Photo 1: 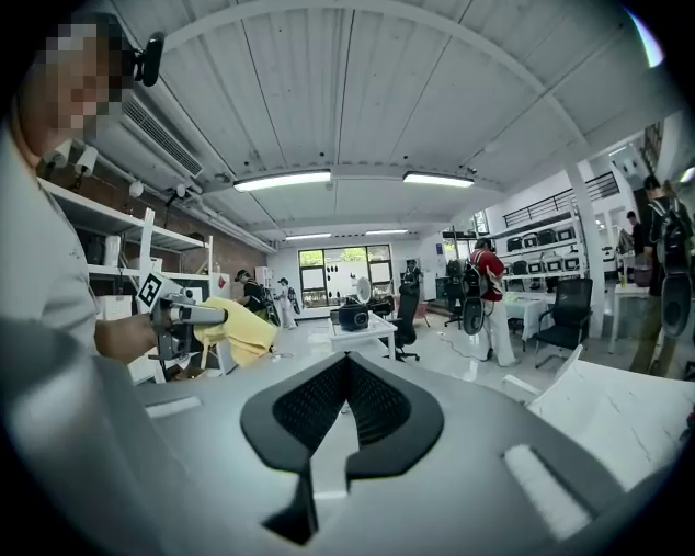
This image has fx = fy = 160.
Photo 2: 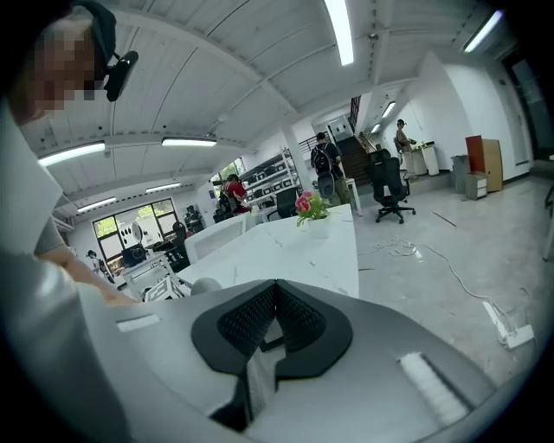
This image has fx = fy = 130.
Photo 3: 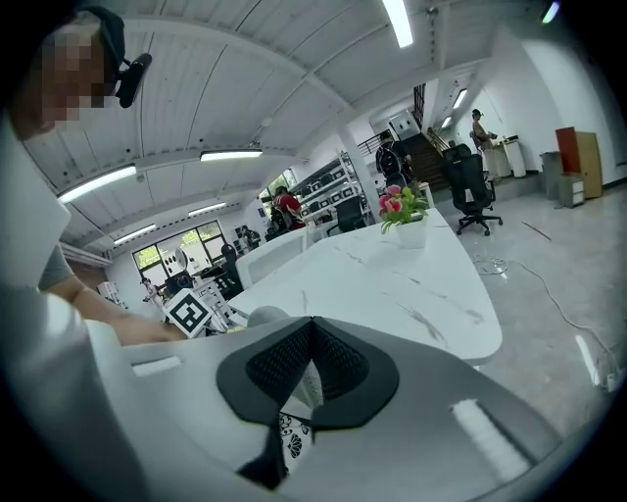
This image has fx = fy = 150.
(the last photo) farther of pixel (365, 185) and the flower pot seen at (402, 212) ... pixel (365, 185)
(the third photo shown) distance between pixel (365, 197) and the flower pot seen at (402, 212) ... 3.09 meters
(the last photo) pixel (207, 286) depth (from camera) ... 1.33 meters
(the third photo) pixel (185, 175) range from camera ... 2.38 meters
